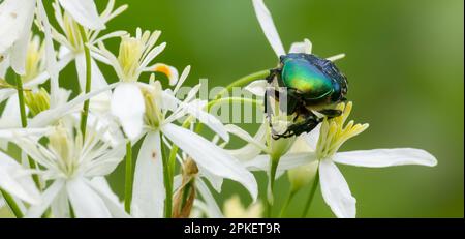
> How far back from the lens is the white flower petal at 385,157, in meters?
Approx. 0.231 meters
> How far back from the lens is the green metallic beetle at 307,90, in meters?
Approx. 0.226 meters
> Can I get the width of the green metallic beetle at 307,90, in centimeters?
Approx. 1.1 centimeters
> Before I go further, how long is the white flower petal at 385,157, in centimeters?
Approx. 1.5 centimeters
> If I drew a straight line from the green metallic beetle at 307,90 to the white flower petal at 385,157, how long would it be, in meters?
Approx. 0.016 meters
